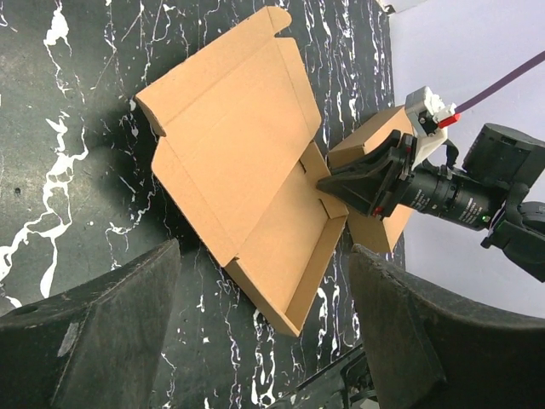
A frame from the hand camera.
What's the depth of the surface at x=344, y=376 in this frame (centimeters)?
Relative to the camera, the surface at x=344, y=376 sits at a depth of 50.7 cm.
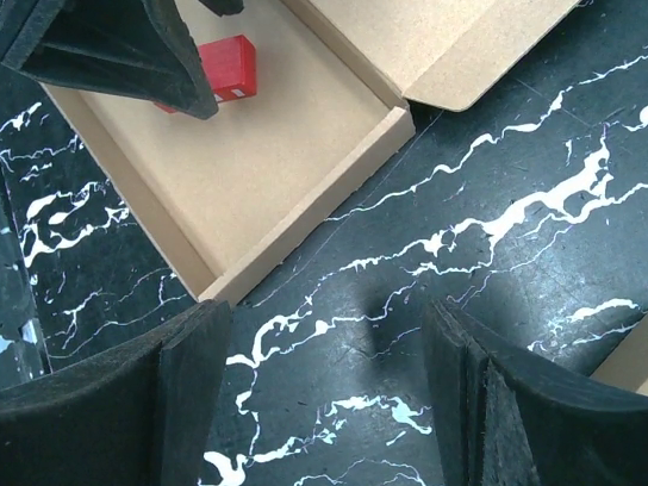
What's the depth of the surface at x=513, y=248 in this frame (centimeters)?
Relative to the camera, the surface at x=513, y=248 sits at a depth of 20.8 cm.
